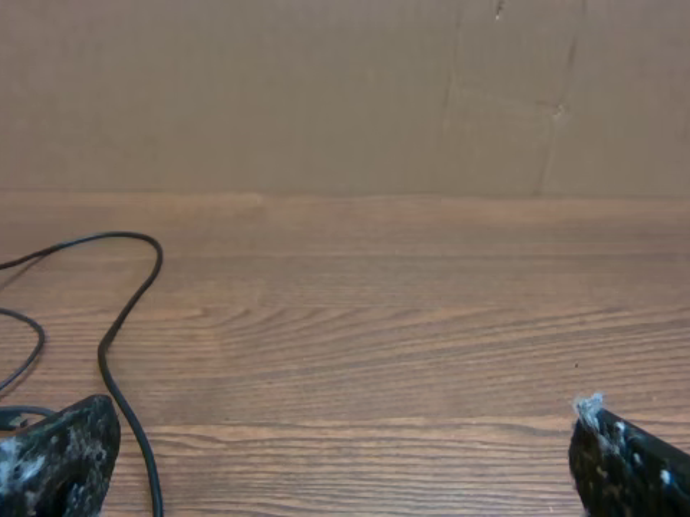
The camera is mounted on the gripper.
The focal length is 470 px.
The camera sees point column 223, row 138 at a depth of 57.9 cm.
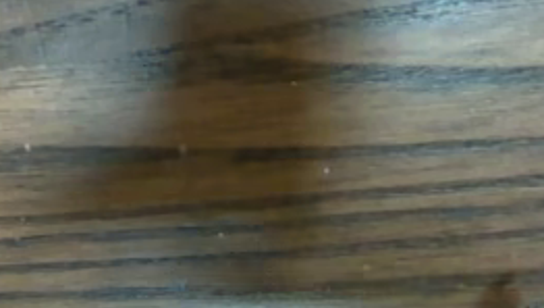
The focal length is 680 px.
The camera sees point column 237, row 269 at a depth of 10.7 cm.
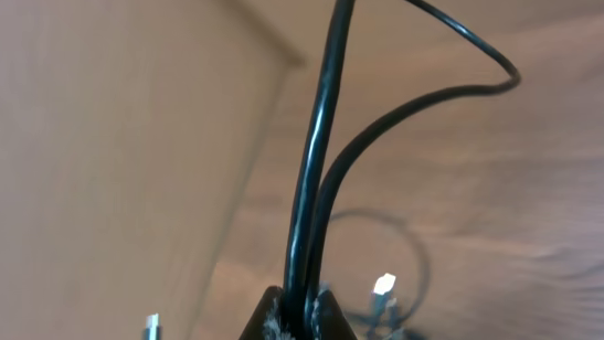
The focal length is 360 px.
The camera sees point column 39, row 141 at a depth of 48.6 cm.
